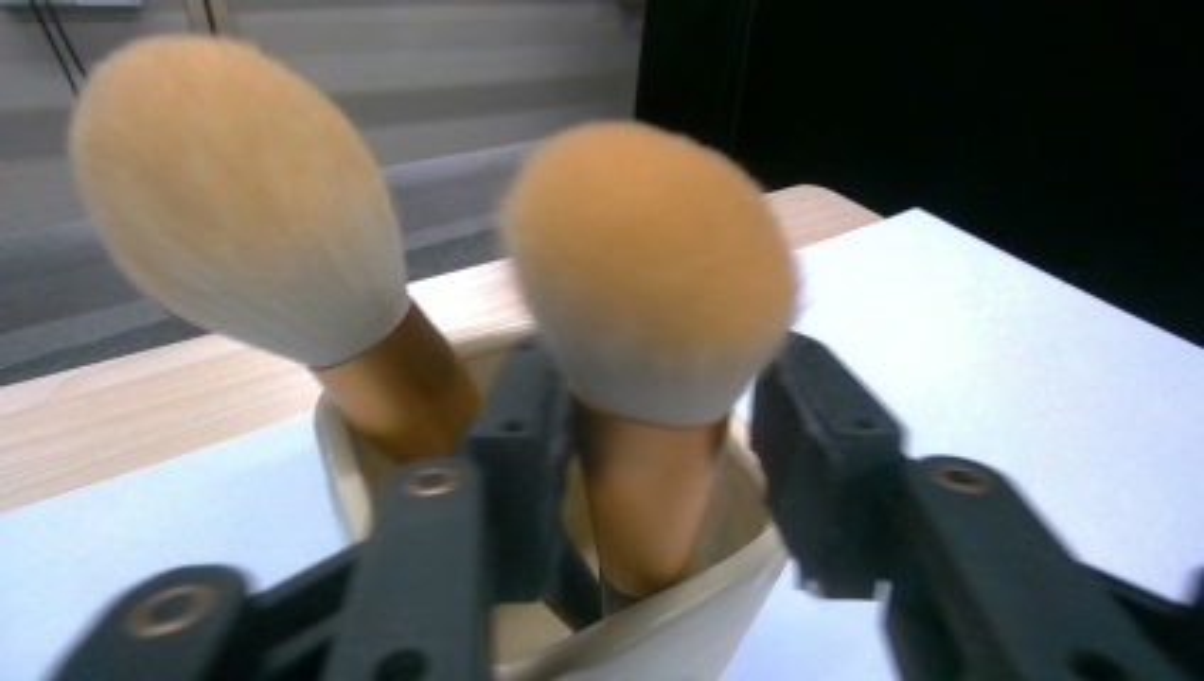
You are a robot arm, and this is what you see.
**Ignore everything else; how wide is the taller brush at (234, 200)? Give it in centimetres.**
3.7 centimetres

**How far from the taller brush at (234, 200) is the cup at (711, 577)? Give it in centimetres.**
9.4 centimetres

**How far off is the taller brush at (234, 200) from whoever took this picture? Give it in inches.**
3.3 inches

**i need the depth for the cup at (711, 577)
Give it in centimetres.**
10.6 centimetres

